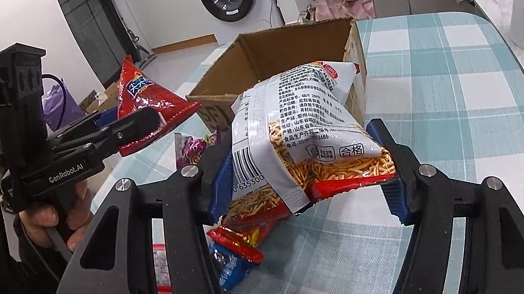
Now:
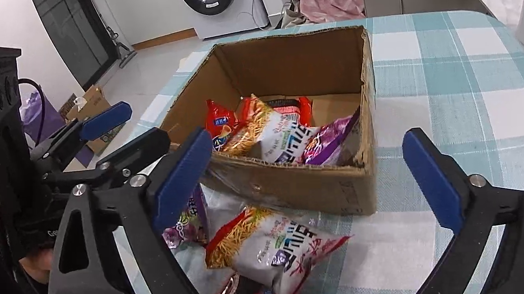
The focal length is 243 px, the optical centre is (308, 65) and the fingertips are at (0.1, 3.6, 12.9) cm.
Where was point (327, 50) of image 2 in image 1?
[327, 36]
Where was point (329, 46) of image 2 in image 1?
[326, 32]
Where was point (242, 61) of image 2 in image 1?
[261, 47]
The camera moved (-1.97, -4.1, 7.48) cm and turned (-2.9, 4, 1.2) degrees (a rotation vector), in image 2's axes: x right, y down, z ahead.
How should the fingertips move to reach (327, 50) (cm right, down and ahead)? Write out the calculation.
Same point in image 1: (327, 36)
Lens distortion: small
With the camera's turn undone = (327, 36) rotated by (2.9, -4, -1.2) degrees = (309, 23)
Disparity in y = 23 - 50 = -27 px
Pixels from centre = 23 - 65 = -42 px
Depth = (focal length * move down - pixels from centre * move ahead) / disparity = (243 * (-4.1) - (-42) * 7.48) / (-27) = (-996.3 - (-314.16)) / (-27) = -682.14 / (-27) = 25.3 cm
Right of the camera = (x - centre x) * depth / focal length = (327 - 308) * 25.3 / 243 = 2.0 cm
Down from the camera = (y - centre y) * depth / focal length = (50 - 65) * 25.3 / 243 = -1.6 cm
From the fingertips = (right, down, depth) - fingertips = (2.0, -1.6, 25.3) - (0.1, 3.6, 12.9) = (1.9, -5.2, 12.4) cm
Between the fingers? no
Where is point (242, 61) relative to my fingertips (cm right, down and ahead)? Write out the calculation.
Same point in image 1: (261, 47)
Lens distortion: small
With the camera's turn undone = (261, 47) rotated by (2.9, -4, -1.2) degrees = (242, 35)
Disparity in y = 35 - 61 = -26 px
Pixels from centre = 35 - 65 = -30 px
Depth = (focal length * move down - pixels from centre * move ahead) / disparity = (243 * (-4.1) - (-30) * 7.48) / (-26) = (-996.3 - (-224.4)) / (-26) = -771.9 / (-26) = 29.7 cm
Right of the camera ~ -8.3 cm
Down from the camera ~ -0.5 cm
From the fingertips = (right, down, depth) - fingertips = (-8.3, -0.5, 29.7) - (0.1, 3.6, 12.9) = (-8.4, -4.1, 16.8) cm
Between the fingers? no
